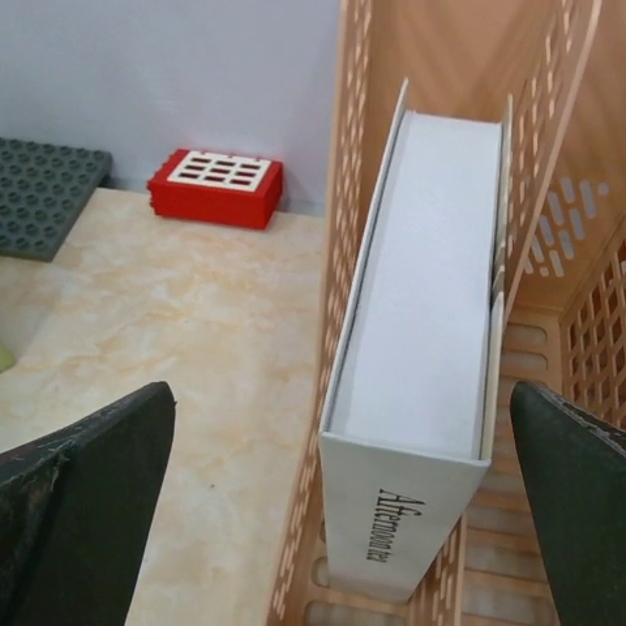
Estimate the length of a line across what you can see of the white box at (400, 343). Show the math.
True size ≈ 4.5 cm
Endpoints: (342, 331), (497, 364)
Apparent size = √((497 − 342)² + (364 − 331)²) = 158 px
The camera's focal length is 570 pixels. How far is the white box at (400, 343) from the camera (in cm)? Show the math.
Depth = focal length × true size ÷ apparent size = 570 × 4.5 ÷ 158 = 16.2 cm
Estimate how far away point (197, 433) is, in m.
0.373
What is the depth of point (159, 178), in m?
0.461
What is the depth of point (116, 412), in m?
0.116
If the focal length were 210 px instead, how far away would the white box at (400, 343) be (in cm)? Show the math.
Depth = focal length × true size ÷ apparent size = 210 × 4.5 ÷ 158 = 6.0 cm
